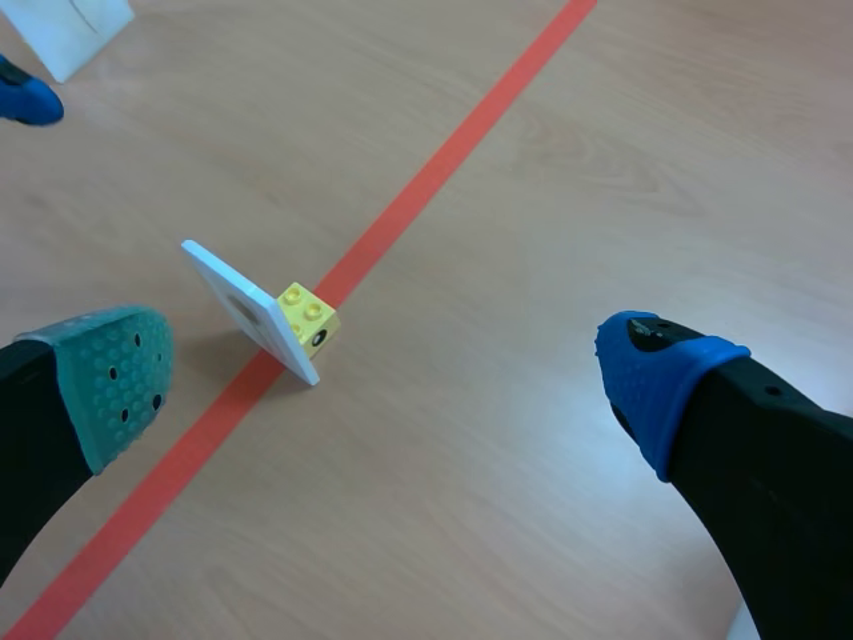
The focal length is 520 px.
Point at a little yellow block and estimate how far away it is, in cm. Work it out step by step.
Position in the image: (312, 319)
Edges: (283, 294), (328, 339)
Span in pixels = √((328 - 283)² + (339 - 294)²) = 64 px
Real span ≈ 3.6 cm
Depth = focal length · real span / span in pixels = 520 · 3.6 / 64 = 29.2 cm
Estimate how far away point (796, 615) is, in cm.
6.7
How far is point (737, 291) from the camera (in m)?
0.315
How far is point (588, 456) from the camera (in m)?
0.276
